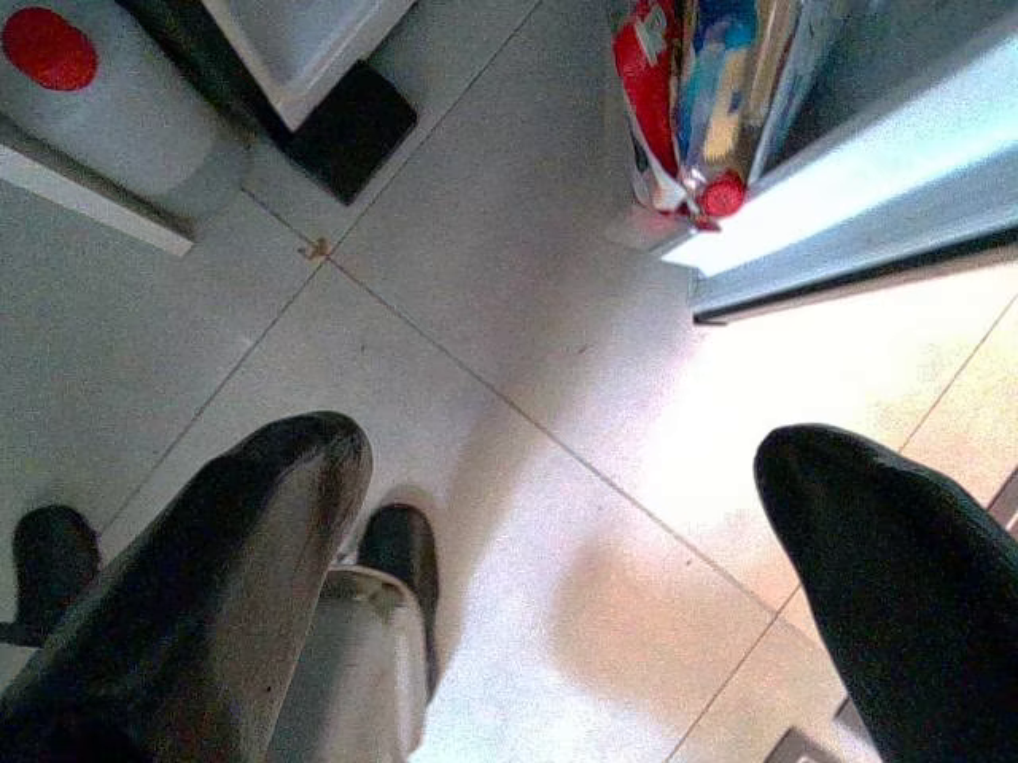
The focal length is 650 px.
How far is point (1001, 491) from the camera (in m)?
0.68
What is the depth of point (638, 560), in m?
0.63
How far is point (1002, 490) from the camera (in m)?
0.68
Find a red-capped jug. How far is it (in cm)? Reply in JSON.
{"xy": [96, 88], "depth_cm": 38.4}
